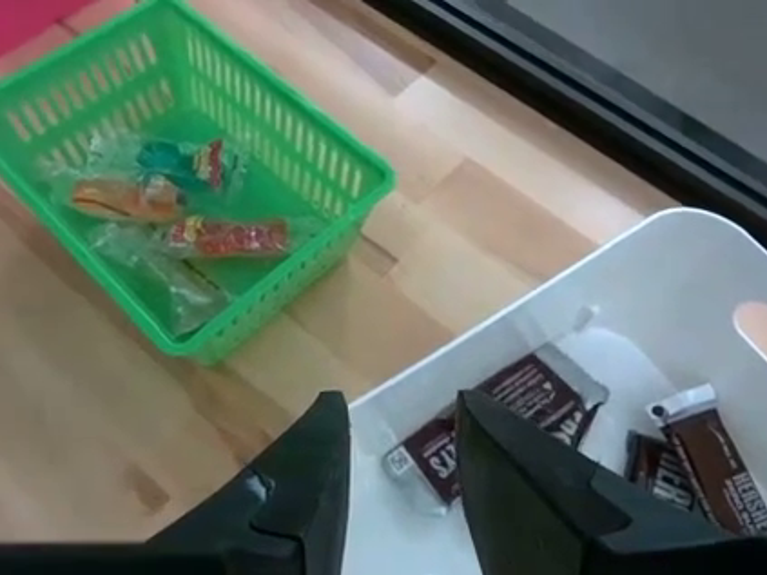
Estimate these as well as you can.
How far ahead of your fingertips is the white bin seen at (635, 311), counting only the way the gripper faces? Roughly is fine. Spell it out.
fourteen centimetres
How far left/right must the TCP travel to sit in line with the white bin? Roughly is fine. Spell it out.
right eleven centimetres
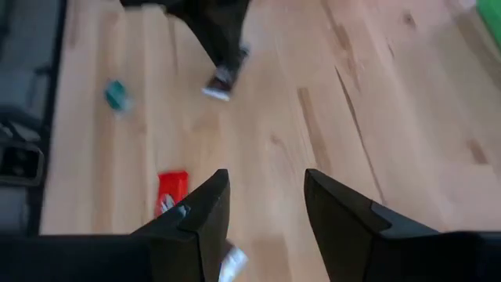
How far ahead of your fingertips is the green basket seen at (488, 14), counting only the way the gripper faces? Roughly is fine. Spell it out.
sixteen centimetres
How far left/right must the TCP travel to sit in line with the green basket? Roughly is fine. Spell it out.
right twenty-one centimetres
